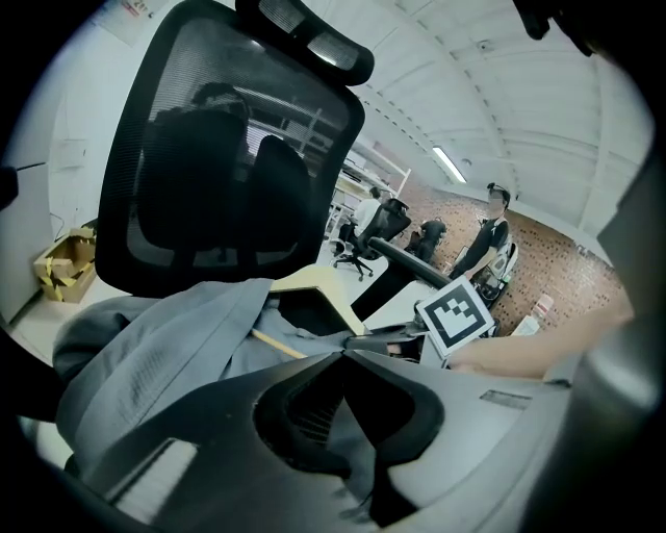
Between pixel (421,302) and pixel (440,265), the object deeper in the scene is pixel (440,265).
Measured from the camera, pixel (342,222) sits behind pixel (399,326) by 207.2 cm.
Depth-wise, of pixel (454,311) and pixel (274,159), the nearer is pixel (454,311).
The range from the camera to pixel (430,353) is 15.1 cm.
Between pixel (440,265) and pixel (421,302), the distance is 402.5 cm.
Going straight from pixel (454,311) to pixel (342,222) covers 228.9 cm.
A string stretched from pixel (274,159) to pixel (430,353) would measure 39.3 cm.
